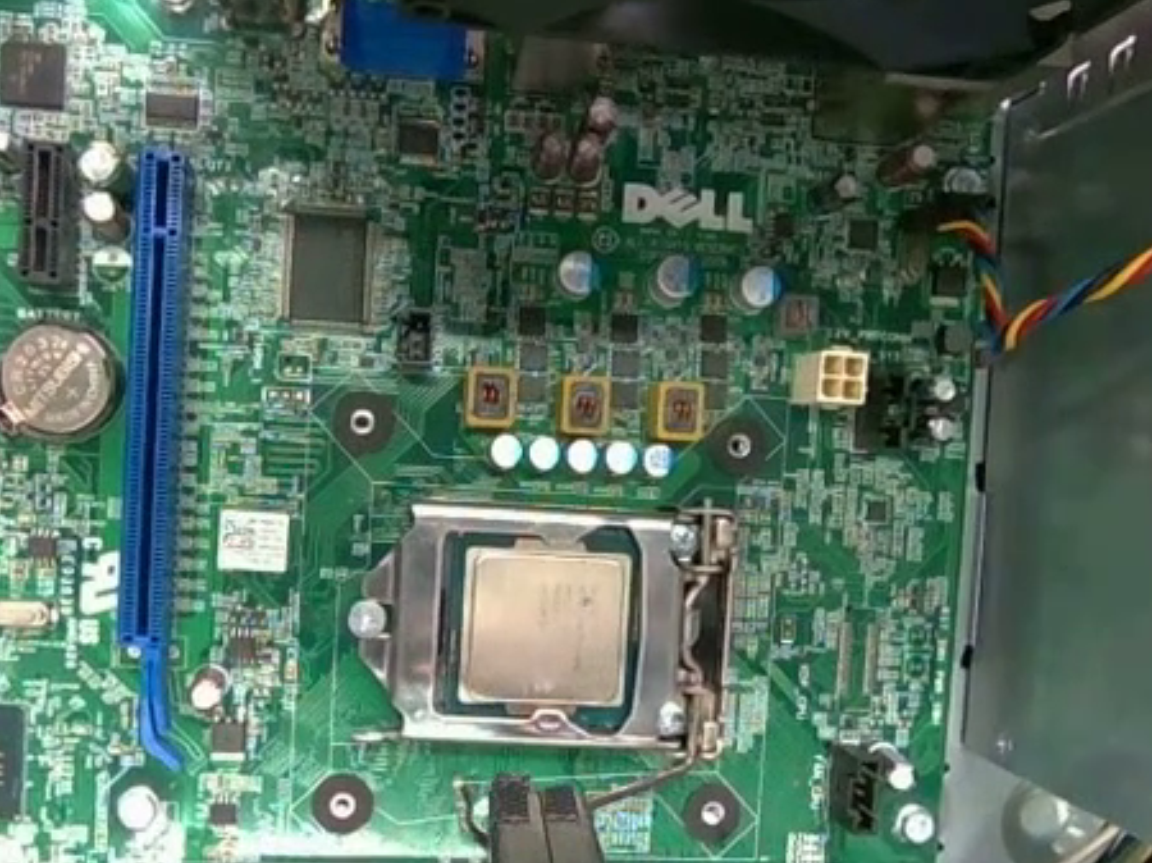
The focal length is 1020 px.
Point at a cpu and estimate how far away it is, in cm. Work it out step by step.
Position in the image: (549, 628)
Endpoints: (464, 621), (627, 630)
Size in the image = √((627 - 464)² + (630 - 621)²) = 163 px
True size ≈ 3.2 cm
Distance from the camera = focal length · true size / size in the image = 1020 · 3.2 / 163 = 20.0 cm
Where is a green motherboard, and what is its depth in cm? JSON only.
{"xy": [444, 180], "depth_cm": 19.7}
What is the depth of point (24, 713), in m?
0.193
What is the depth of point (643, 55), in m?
0.200
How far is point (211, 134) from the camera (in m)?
0.193
